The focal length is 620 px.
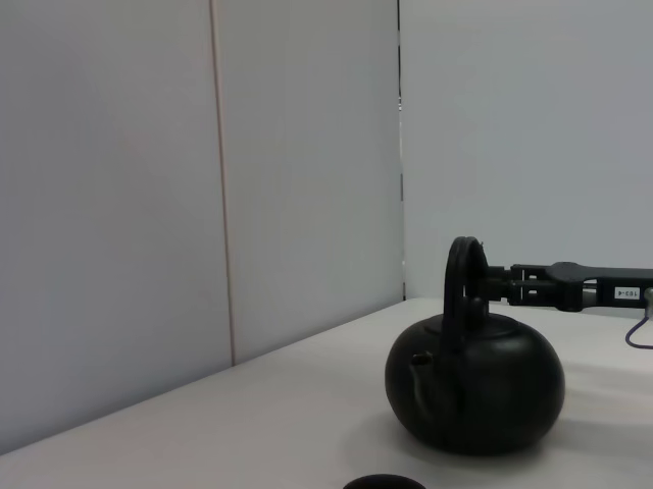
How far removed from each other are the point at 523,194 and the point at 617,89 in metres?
0.177

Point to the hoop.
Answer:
(461,280)

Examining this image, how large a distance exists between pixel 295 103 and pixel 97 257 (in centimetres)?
32.1

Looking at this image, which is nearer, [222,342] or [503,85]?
[222,342]

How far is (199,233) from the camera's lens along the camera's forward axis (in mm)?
642

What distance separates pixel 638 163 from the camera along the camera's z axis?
0.794 meters

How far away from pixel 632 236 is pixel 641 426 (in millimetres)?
389

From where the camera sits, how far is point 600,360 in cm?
65.7

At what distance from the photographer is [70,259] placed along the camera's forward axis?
0.530m

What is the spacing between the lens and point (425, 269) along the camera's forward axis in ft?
3.236

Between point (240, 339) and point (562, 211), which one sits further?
point (562, 211)

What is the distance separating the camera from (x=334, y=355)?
28.22 inches

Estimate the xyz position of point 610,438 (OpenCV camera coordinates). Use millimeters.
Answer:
(219, 144, 472)

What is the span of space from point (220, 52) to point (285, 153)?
0.473 feet

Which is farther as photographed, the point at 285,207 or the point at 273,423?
the point at 285,207

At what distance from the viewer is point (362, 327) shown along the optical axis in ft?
2.757

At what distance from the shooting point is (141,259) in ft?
1.923

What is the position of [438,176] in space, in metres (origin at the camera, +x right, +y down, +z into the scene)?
(0.181, -0.107, 0.948)
